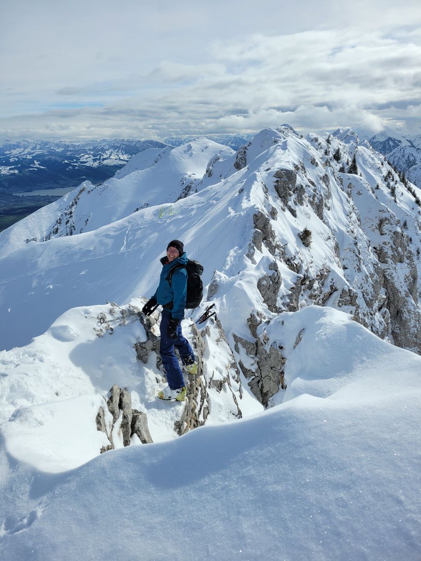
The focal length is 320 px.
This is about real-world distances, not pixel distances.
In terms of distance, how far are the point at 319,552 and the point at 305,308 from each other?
9.54 meters

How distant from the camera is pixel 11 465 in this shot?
12.3 feet

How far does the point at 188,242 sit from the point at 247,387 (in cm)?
1451

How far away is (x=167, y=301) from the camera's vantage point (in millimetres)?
6848

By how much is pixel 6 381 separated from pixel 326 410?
537cm

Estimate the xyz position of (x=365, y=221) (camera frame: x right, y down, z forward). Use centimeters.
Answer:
(2440, -924, 5016)

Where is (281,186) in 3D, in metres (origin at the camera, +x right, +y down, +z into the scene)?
(6.68, -8.83, 29.86)

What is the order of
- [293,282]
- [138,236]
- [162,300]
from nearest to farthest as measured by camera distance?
1. [162,300]
2. [293,282]
3. [138,236]

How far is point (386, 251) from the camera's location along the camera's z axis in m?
46.6

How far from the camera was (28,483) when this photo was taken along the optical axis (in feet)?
11.5

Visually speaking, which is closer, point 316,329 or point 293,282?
point 316,329

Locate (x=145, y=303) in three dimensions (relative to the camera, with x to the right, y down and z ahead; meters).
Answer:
(-1.81, 0.65, 8.89)

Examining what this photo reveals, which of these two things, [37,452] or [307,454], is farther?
[37,452]

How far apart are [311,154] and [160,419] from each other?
1605 inches

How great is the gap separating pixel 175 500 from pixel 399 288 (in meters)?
47.5

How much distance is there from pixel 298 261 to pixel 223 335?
15130mm

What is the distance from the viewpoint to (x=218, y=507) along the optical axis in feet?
9.41

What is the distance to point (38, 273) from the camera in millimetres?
26641

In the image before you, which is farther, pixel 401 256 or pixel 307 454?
pixel 401 256

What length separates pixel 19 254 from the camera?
3030 centimetres

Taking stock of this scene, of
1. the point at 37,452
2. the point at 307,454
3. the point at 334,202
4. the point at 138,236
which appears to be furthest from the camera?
the point at 334,202

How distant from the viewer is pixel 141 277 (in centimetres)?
2228

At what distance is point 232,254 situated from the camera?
64.8 ft
